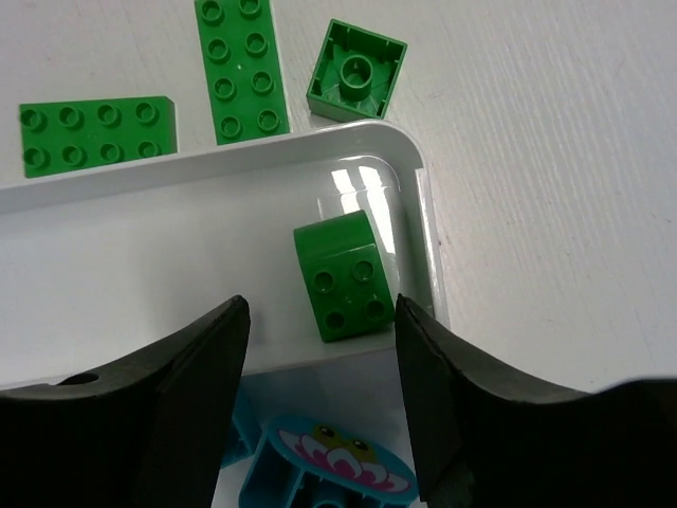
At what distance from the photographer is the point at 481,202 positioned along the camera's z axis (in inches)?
7.23

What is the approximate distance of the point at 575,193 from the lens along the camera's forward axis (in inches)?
7.21

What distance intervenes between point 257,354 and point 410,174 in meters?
0.097

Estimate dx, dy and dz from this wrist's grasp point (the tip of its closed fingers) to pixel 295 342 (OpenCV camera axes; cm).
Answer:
(-1.3, 1.9, 3.3)

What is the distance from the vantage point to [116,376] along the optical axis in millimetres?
76

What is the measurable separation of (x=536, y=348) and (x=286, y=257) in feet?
0.395

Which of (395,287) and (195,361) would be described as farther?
(395,287)

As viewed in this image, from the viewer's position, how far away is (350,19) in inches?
7.07

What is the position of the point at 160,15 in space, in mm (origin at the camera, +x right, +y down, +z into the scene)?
(-78, -108, 180)

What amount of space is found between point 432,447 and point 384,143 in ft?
0.356

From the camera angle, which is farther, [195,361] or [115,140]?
[115,140]

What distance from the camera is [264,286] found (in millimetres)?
182

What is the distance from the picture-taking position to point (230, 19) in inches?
6.73

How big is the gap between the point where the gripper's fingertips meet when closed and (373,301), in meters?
0.024

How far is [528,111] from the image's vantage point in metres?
0.181

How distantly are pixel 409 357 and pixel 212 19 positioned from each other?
0.502 feet

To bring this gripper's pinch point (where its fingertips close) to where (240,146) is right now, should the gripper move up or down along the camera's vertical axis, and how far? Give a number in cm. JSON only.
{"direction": "up", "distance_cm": 5.5}

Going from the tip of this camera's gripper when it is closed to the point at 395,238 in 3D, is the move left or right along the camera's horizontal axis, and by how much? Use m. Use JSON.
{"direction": "right", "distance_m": 0.031}

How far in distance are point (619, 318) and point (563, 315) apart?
2.6 cm

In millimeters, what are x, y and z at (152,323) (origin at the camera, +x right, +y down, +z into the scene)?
(-83, 28, 183)

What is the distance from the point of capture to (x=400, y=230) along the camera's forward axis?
181mm

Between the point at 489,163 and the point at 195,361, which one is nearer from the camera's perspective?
the point at 195,361

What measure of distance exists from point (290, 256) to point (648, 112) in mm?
171

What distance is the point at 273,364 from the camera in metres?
0.153

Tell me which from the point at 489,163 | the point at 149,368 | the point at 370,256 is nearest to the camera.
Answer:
the point at 149,368

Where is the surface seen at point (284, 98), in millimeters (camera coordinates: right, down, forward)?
(-23, -68, 174)

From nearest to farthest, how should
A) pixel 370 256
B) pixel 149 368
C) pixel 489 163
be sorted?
pixel 149 368
pixel 370 256
pixel 489 163
